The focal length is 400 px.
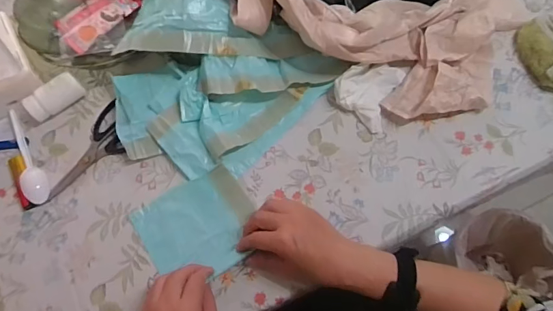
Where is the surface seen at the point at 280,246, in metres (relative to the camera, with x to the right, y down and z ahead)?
(0.005, 0.102, 0.450)

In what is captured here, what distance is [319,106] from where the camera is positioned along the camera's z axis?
58.2 cm

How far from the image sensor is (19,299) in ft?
1.66

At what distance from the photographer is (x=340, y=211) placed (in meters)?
0.53

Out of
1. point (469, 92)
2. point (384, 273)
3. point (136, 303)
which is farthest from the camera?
point (469, 92)

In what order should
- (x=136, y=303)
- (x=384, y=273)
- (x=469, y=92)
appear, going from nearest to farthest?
(x=384, y=273) < (x=136, y=303) < (x=469, y=92)

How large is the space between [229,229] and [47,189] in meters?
0.26

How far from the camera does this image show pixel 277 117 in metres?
0.58

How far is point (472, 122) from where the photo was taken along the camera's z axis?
0.56 metres

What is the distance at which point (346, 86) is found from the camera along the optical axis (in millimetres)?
577

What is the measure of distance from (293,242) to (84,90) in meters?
0.40

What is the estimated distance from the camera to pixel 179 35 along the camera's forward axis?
22.34 inches

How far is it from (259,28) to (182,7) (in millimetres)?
112

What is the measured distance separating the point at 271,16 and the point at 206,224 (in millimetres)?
305

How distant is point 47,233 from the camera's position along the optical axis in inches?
21.06

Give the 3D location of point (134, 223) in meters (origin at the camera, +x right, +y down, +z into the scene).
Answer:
(-0.188, 0.090, 0.534)

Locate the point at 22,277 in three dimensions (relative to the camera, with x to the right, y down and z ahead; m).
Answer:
(-0.325, 0.157, 0.516)

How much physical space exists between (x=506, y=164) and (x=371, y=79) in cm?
21.5

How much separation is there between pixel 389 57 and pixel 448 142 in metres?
0.14

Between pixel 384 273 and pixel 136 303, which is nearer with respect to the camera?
pixel 384 273

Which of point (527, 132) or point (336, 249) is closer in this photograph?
point (336, 249)

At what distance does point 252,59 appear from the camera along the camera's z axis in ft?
1.92

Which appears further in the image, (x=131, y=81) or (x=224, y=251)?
(x=131, y=81)
